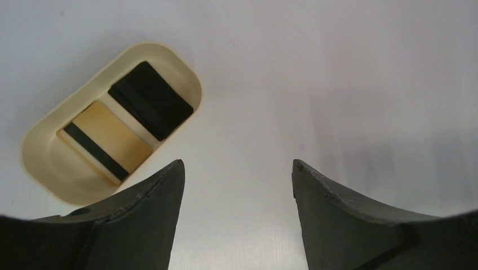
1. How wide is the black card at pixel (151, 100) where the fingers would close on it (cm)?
Around 5.9cm
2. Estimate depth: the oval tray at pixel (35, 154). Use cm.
Around 25.0cm
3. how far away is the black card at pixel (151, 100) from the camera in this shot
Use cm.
Around 29.9cm
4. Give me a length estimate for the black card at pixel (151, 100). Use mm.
Around 88mm
